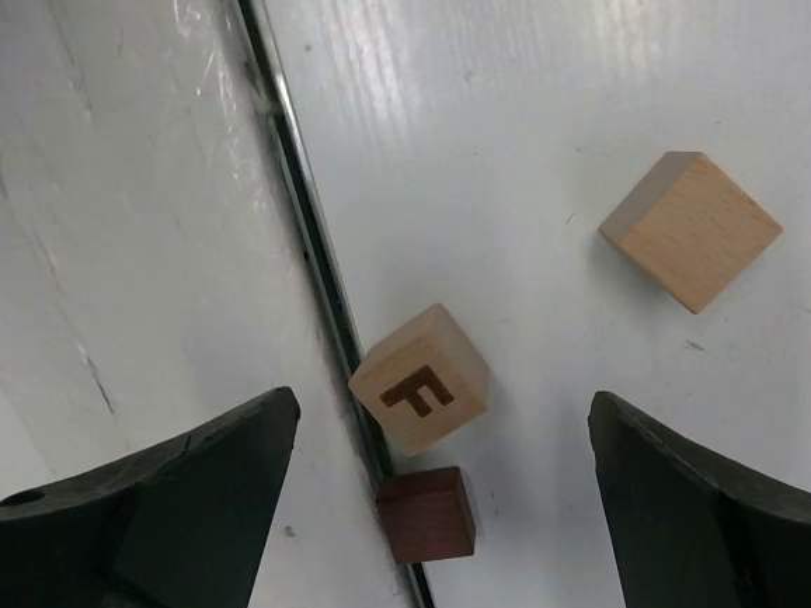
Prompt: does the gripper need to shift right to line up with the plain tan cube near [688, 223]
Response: Yep

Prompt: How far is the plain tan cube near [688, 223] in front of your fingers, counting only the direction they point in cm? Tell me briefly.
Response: Roughly 2.8 cm ahead of the tips.

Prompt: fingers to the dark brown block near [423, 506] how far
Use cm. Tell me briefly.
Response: About 6.1 cm.

